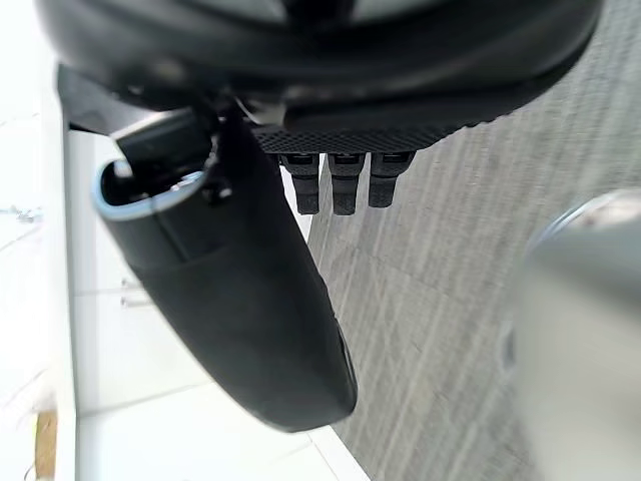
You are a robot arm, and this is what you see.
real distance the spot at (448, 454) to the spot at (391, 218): 60.8 centimeters
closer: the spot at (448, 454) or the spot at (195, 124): the spot at (195, 124)
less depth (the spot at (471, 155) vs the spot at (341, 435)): the spot at (471, 155)
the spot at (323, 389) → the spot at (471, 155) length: 72.4 centimeters
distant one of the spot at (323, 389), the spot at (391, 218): the spot at (391, 218)
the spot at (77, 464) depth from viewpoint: 79.9 centimeters
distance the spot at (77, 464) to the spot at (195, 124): 116.1 centimeters
